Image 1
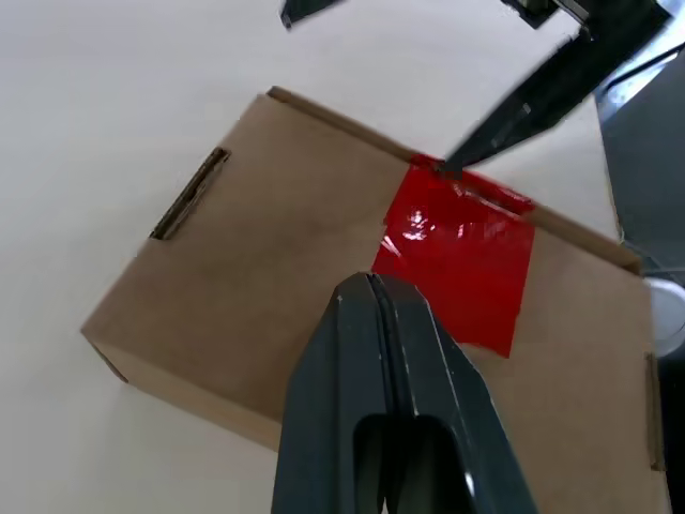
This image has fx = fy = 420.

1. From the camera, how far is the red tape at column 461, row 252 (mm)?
It's 129 mm away.
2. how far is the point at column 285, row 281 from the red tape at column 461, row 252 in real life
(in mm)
roughly 55 mm
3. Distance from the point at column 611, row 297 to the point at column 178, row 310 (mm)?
It's about 130 mm.
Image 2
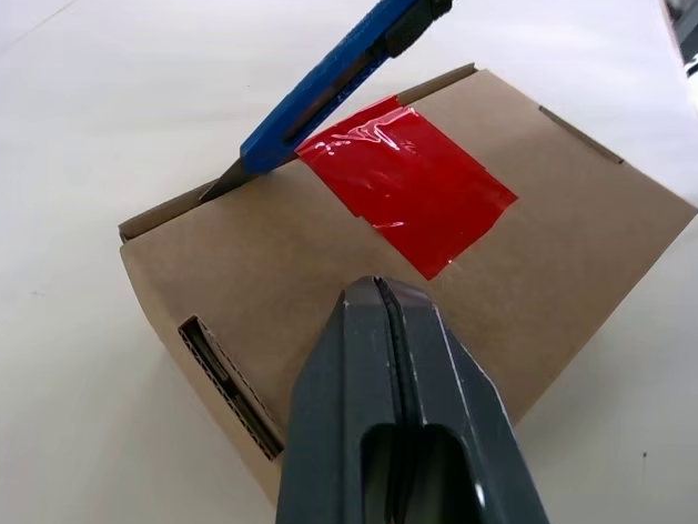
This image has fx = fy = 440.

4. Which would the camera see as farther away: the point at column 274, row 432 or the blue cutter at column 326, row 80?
The blue cutter at column 326, row 80, I'd say.
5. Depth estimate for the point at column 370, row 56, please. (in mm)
114 mm from the camera.
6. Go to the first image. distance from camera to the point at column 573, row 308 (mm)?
Approximately 128 mm.
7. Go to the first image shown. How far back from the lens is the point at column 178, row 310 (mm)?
Depth: 101 mm.
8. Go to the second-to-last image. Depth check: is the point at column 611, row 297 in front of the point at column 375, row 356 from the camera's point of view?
No.
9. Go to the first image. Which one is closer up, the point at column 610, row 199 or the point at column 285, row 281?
The point at column 285, row 281 is closer.
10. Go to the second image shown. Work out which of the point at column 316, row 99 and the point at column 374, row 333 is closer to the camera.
The nearer one is the point at column 374, row 333.
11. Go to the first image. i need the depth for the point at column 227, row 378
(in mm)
The point at column 227, row 378 sits about 95 mm away.
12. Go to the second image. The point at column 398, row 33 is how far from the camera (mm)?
Around 110 mm.
